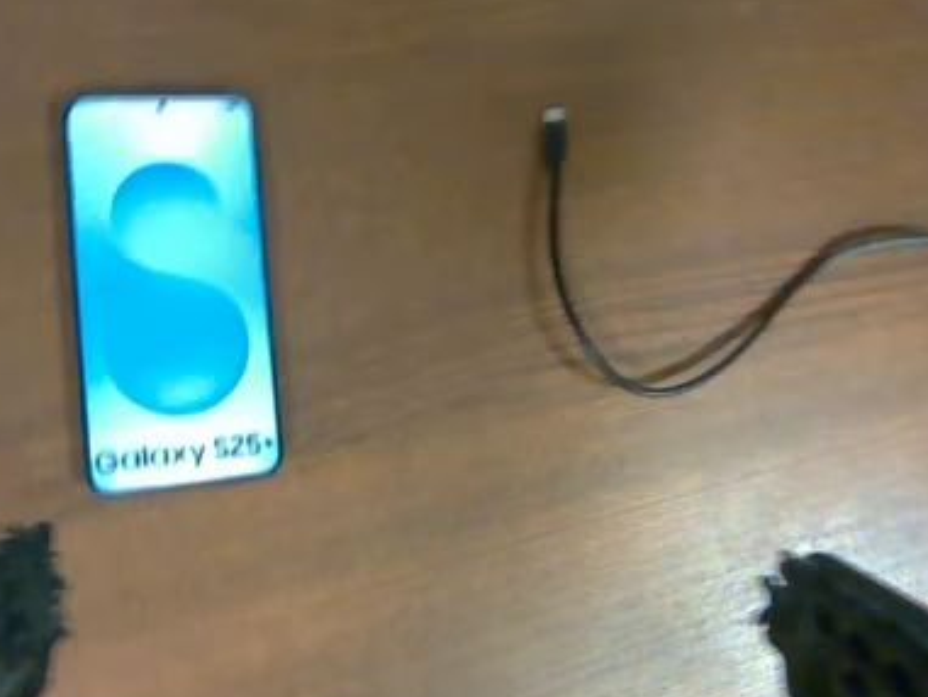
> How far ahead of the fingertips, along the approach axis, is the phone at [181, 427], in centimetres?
19.4 centimetres
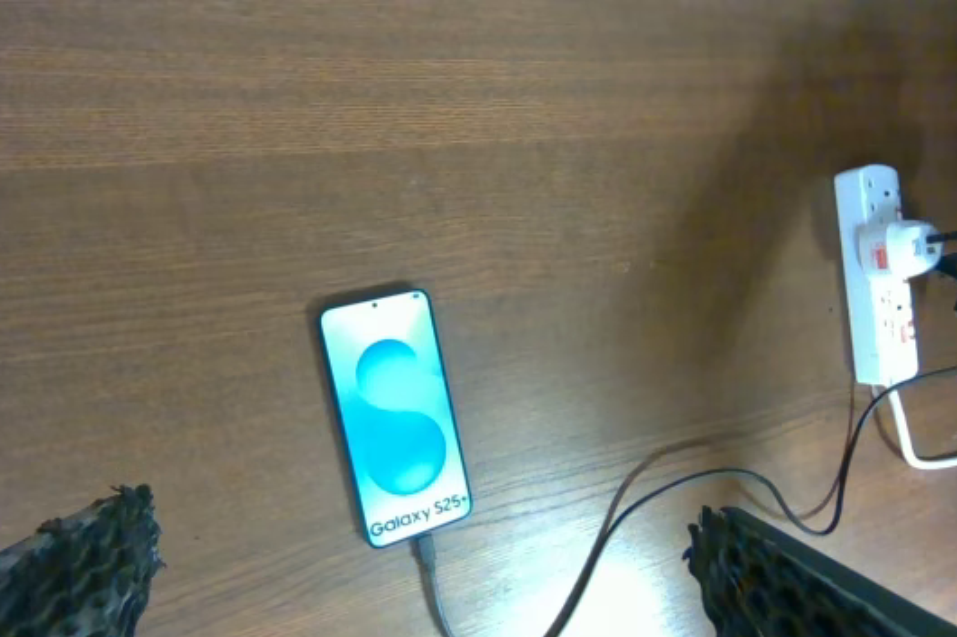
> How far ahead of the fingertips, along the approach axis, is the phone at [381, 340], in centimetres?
26.3 centimetres
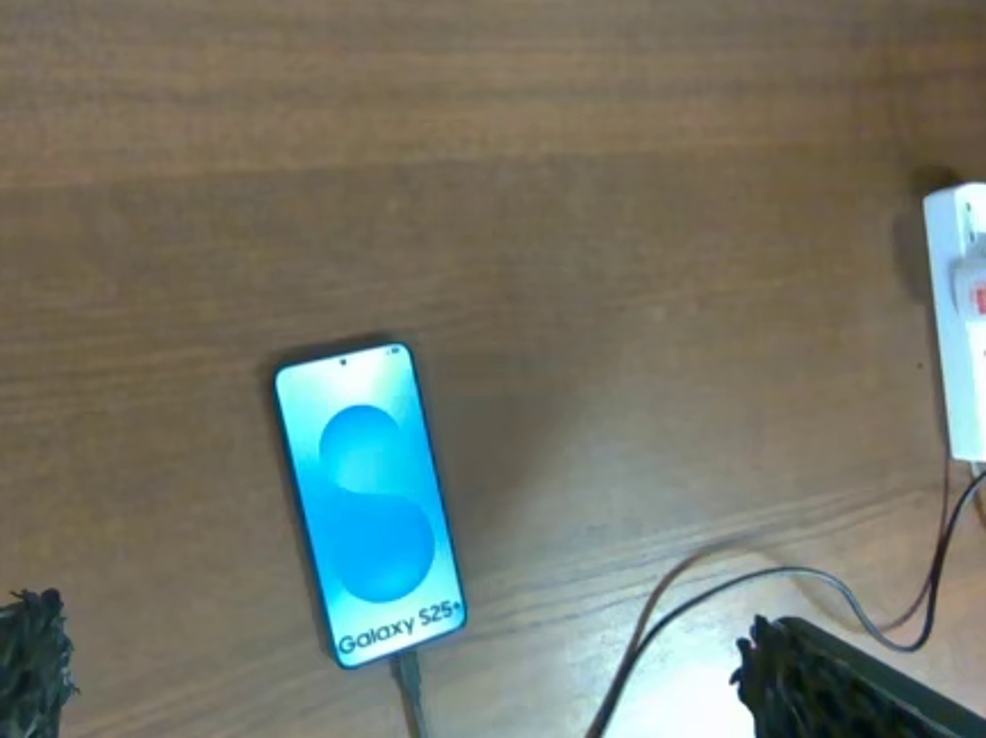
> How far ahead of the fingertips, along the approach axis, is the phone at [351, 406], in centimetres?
26.3 centimetres
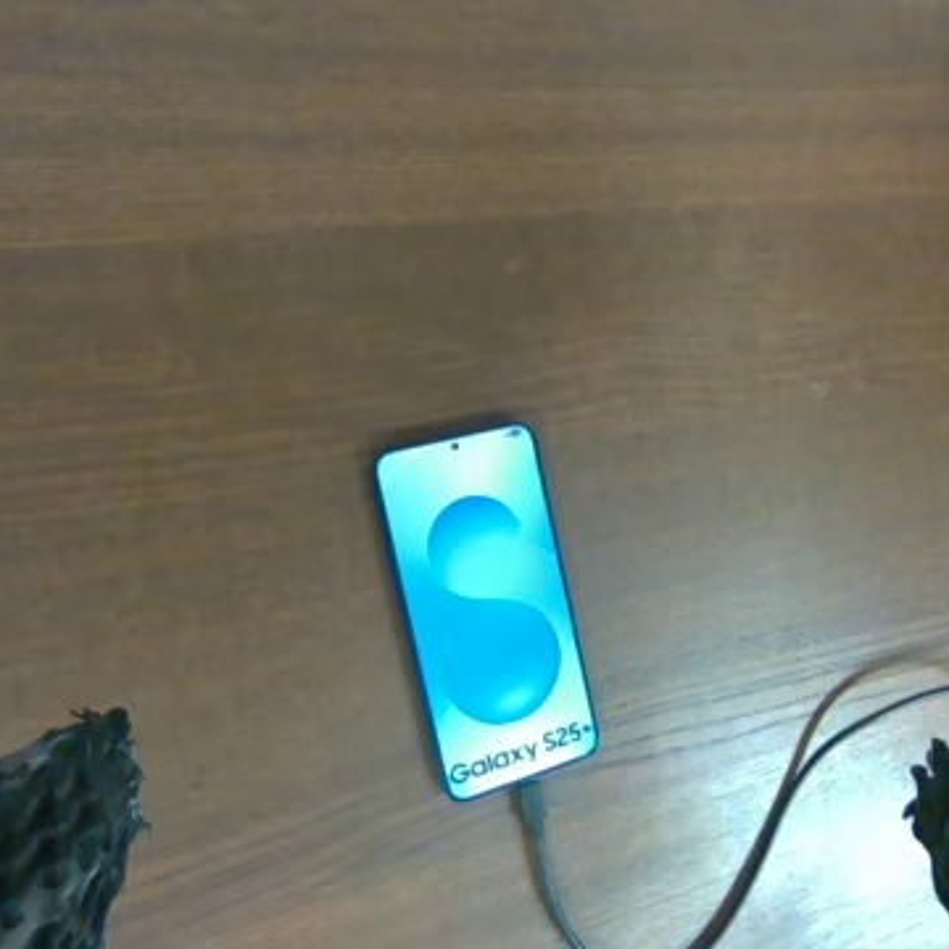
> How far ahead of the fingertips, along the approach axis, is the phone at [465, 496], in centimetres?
26.3 centimetres
